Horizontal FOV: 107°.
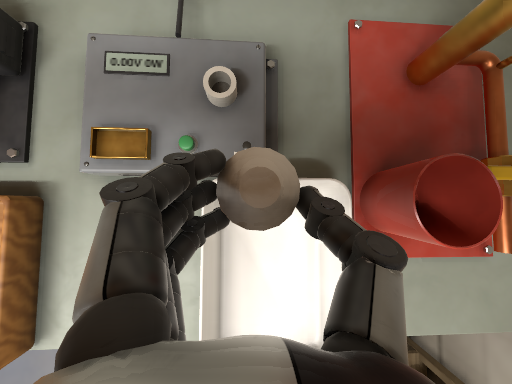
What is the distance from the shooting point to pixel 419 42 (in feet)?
1.181

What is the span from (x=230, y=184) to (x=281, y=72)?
1.070ft

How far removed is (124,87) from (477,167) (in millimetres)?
501

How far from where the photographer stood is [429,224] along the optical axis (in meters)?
0.304

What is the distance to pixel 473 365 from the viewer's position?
2.859 feet

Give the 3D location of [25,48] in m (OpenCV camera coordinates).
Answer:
(-0.385, -0.240, 0.317)

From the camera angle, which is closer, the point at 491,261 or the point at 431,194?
the point at 431,194

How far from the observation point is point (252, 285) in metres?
0.321

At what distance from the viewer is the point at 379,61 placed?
13.90 inches

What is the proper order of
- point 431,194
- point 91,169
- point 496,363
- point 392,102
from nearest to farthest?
point 91,169
point 431,194
point 392,102
point 496,363

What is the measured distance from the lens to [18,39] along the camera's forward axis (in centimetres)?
30.7

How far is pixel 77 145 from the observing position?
1.054ft

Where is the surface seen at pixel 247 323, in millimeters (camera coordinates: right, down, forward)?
(-14, 220, 318)

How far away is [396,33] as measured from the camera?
35.8 cm

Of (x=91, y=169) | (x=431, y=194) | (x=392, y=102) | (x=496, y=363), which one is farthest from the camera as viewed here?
(x=496, y=363)

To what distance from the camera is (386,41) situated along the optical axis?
0.356 m

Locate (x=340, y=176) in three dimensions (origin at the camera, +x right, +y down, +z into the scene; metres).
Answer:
(0.153, -0.028, 0.345)

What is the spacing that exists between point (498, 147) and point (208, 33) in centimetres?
52.3

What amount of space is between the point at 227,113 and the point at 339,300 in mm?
291

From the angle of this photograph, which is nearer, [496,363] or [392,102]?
[392,102]

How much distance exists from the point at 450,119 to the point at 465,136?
0.139 ft

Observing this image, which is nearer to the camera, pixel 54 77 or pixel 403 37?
pixel 54 77

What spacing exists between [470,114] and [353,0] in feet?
1.019
